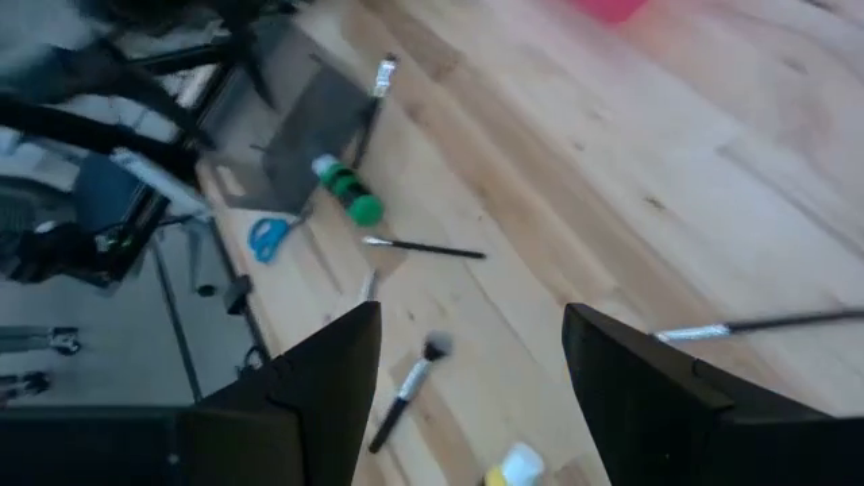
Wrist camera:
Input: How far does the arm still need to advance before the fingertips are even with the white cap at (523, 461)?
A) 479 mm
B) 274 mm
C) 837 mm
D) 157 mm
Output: D
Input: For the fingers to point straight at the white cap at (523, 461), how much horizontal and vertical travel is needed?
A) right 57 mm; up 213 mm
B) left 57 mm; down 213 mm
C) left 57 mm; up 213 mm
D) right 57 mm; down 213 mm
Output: D
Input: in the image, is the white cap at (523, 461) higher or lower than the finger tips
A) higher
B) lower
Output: B
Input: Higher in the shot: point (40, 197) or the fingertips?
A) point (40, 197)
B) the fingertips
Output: A
